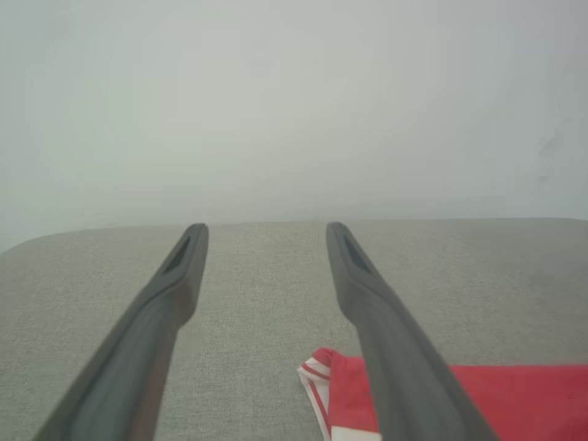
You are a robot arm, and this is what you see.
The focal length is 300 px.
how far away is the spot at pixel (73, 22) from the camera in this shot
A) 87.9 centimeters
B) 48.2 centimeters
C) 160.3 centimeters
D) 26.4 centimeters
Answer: B) 48.2 centimeters
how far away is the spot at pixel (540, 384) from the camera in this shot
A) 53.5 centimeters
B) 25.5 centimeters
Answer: B) 25.5 centimeters
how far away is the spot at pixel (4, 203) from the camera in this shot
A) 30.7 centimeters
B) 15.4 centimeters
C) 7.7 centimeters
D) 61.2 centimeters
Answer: D) 61.2 centimeters
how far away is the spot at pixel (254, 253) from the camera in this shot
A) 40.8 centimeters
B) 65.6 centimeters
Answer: A) 40.8 centimeters
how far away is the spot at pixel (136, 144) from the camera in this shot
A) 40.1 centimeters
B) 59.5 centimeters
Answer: B) 59.5 centimeters
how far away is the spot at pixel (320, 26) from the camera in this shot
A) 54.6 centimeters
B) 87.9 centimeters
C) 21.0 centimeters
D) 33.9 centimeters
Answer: A) 54.6 centimeters
